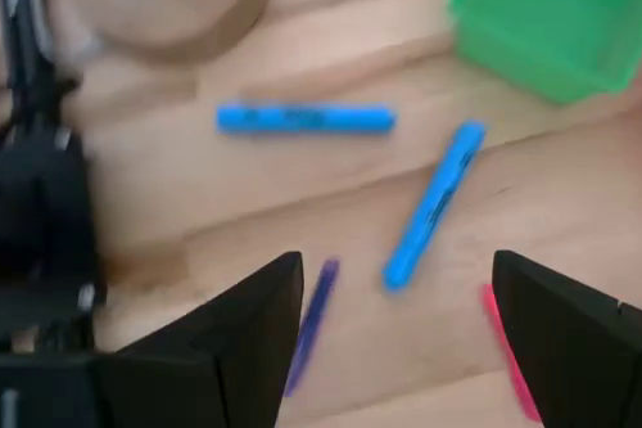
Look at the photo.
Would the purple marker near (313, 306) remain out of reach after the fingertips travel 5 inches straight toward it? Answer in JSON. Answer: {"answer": true}
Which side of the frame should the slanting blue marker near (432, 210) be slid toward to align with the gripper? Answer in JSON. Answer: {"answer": "left"}
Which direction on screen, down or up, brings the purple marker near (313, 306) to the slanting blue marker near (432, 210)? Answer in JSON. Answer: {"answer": "up"}
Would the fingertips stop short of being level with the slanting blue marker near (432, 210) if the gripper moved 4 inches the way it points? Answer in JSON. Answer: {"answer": true}
